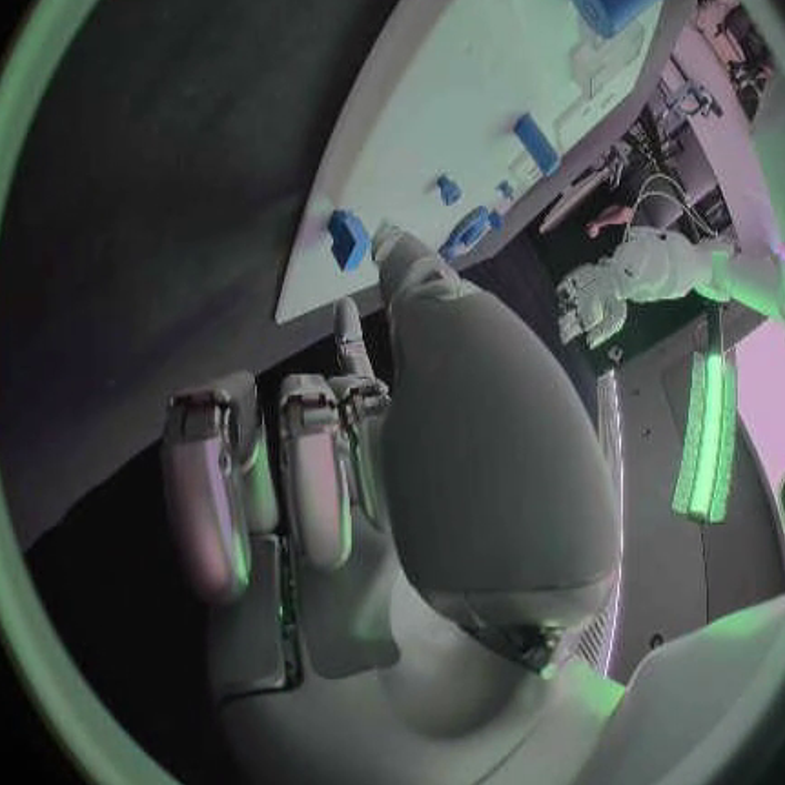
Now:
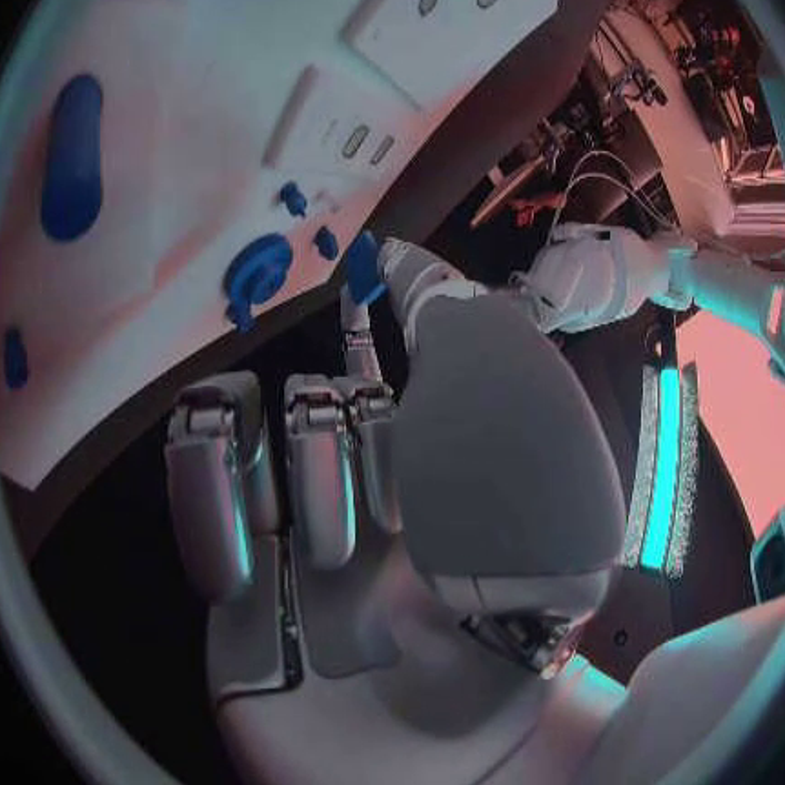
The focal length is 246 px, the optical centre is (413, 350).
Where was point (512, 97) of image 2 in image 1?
[598, 137]
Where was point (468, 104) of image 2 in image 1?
[576, 145]
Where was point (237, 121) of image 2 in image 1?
[517, 149]
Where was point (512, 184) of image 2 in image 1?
[578, 195]
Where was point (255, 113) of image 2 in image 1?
[522, 148]
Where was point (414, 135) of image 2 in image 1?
hidden
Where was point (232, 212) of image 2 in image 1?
[486, 187]
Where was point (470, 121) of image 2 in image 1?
[573, 153]
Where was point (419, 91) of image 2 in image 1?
[564, 144]
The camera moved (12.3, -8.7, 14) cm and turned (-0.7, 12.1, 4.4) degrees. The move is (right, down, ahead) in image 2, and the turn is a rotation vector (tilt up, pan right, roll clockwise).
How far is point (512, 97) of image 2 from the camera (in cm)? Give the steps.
Match in image 1: (598, 137)
Lens distortion: too large to triangulate
Depth ≈ 24.9 cm
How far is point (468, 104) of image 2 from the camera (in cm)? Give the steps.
Match in image 1: (576, 145)
Lens distortion: too large to triangulate
Depth ≈ 21.0 cm
